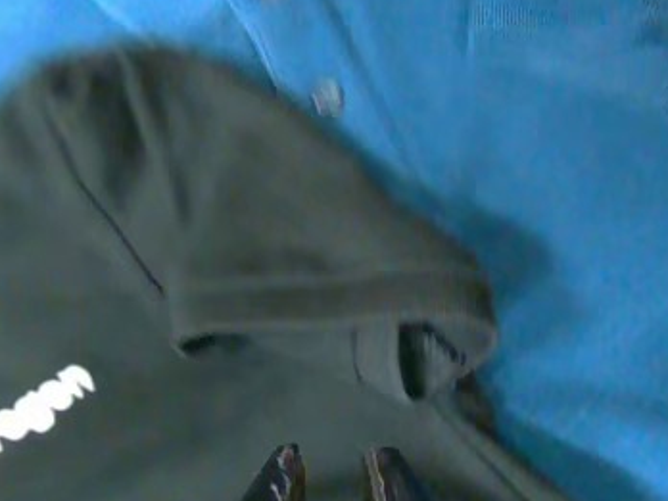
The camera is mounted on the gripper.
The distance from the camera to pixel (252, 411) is 206 mm.
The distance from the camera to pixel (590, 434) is 190 mm.
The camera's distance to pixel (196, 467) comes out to 202 mm.
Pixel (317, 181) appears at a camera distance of 215 mm.
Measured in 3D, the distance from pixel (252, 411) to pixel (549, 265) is 110 mm.
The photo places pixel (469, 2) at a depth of 239 mm.
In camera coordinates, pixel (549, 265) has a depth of 207 mm.
